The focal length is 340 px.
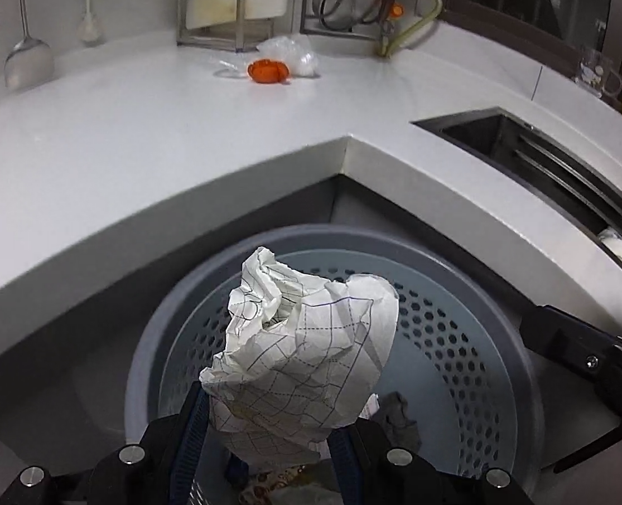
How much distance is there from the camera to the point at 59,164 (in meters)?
0.188

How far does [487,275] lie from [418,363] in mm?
116

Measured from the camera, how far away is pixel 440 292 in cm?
26.8

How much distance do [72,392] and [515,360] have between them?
315 mm

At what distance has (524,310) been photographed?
0.225 metres

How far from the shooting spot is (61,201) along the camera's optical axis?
0.509ft

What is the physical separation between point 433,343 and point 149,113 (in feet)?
1.064

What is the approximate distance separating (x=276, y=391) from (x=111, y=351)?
0.168 metres

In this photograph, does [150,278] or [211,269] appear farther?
[211,269]

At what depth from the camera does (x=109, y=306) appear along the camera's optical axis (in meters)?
0.178

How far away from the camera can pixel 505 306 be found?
24.0cm

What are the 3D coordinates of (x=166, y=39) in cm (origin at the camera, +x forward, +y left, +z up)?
(60.3, 29.2, 48.7)

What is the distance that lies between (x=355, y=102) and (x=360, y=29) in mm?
454

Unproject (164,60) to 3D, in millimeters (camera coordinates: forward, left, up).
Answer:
(479, 231, 339)

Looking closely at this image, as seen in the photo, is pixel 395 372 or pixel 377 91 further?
pixel 377 91

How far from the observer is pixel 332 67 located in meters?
0.497

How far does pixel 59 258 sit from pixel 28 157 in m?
0.152

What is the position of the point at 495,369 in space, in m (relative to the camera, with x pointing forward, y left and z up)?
(0.225, -0.145, -0.083)

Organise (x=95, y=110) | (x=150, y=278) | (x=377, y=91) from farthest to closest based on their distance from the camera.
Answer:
(x=377, y=91) → (x=95, y=110) → (x=150, y=278)

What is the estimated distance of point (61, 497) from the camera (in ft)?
0.153

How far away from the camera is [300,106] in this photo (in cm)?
30.1

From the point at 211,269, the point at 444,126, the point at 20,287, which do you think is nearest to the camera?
the point at 20,287

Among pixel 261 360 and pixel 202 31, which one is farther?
pixel 202 31
